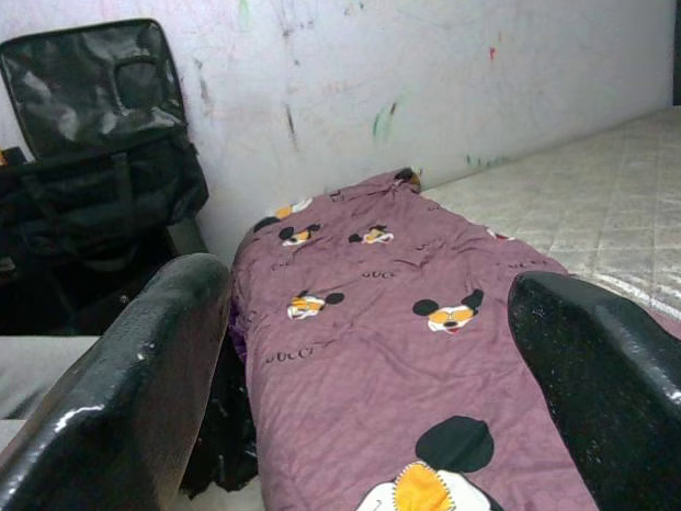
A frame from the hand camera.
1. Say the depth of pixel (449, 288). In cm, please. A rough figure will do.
89 cm
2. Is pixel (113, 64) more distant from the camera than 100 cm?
yes
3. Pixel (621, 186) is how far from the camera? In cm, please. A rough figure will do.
115 cm
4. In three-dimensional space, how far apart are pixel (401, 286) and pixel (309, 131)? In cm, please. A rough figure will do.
70 cm
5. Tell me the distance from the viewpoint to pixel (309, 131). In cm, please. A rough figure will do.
141 cm
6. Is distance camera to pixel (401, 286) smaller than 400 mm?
no
